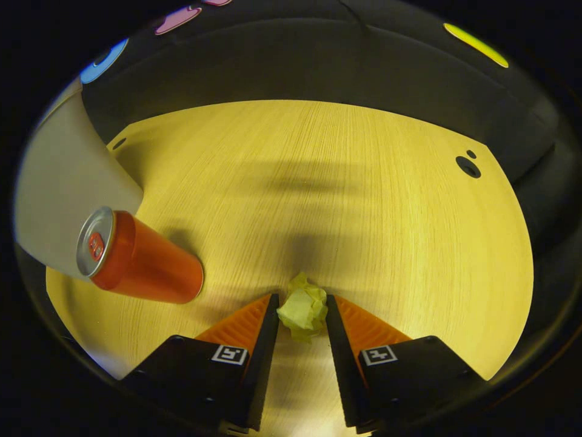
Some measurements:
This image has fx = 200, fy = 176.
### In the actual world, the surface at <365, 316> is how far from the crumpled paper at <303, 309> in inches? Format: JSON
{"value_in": 1.7}

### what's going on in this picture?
a gripper with black and orange fingers is over a wooden table, with a crumpled yellowish thing between its fingers, a red can to the left and a pale rounded object beside it.

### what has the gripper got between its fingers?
a crumpled yellowish wad

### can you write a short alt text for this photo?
wrist camera view of a gripper working at a wooden table with a red can nearby.

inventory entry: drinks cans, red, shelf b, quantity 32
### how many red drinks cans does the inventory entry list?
it lists 32 cans.

